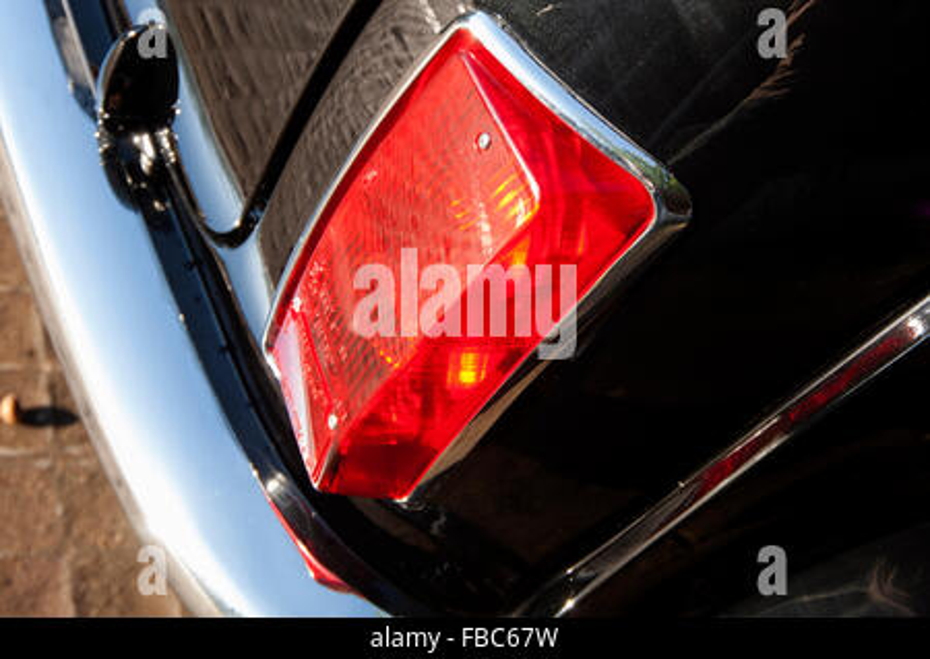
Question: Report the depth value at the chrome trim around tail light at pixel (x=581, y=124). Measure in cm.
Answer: 60.3 centimeters

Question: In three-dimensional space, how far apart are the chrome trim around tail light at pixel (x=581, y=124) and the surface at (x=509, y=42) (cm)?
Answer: 5.2 centimeters

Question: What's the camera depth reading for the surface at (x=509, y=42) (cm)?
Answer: 61.9 centimeters

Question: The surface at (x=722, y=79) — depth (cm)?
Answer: 60.5 centimeters

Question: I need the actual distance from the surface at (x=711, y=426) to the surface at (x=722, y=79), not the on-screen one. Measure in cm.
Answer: 17.9 centimeters

